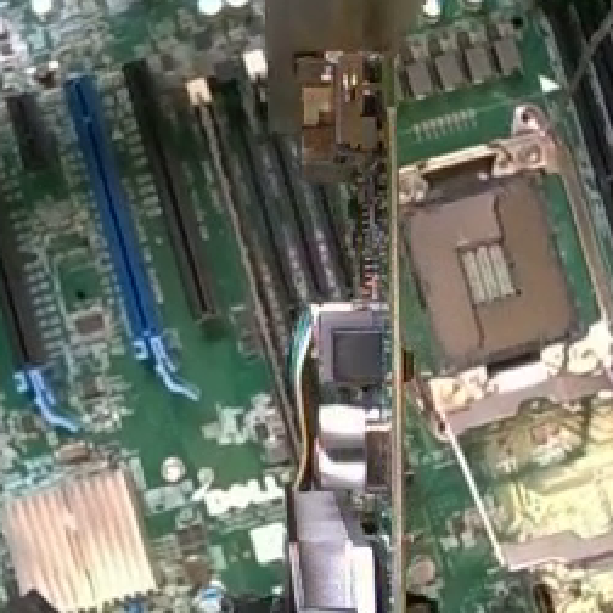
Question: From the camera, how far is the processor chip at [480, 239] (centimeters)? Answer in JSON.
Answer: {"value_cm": 32.3}

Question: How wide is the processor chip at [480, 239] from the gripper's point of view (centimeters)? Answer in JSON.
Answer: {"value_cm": 4.8}

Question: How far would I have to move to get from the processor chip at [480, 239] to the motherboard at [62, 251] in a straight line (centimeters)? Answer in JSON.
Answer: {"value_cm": 14.2}

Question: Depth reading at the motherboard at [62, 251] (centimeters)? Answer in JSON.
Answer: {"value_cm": 32.8}

